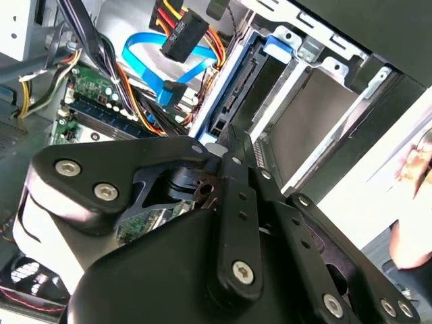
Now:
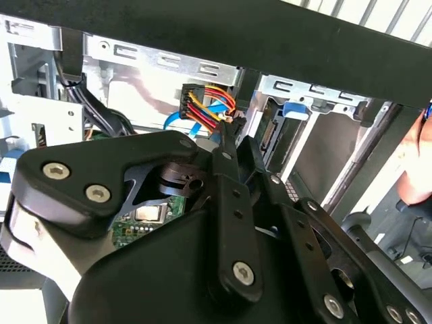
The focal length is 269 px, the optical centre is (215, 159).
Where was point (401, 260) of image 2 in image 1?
out of view
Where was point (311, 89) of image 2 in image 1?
[299, 17]
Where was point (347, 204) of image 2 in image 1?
[314, 192]
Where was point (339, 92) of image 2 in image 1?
[332, 33]
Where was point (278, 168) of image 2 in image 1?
[247, 124]
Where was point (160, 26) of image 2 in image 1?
out of view
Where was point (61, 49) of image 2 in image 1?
out of view
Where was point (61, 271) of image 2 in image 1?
on the gripper
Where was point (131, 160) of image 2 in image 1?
on the gripper
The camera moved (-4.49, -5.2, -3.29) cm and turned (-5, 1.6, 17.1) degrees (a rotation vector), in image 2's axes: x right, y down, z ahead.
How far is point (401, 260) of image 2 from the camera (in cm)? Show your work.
Same point in image 1: out of view, so can't triangulate
Estimated depth ≈ 216.6 cm
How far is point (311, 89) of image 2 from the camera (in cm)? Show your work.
Same point in image 1: (299, 17)
Lens distortion: small
With the camera's turn undone = (299, 17) rotated by (5, -1.6, -17.1) degrees = (244, -32)
Parallax in y = -32 − 89 = -121 px
Pixels from centre = -32 − 159 = -191 px
Depth = (focal length × move down − pixels from centre × move ahead) ÷ parallax = (269 × (-5.2) − (-191) × (-3.29)) ÷ (-121) = (-1398.8 − 628.39) ÷ (-121) = -2027.19 ÷ (-121) = 16.8 cm
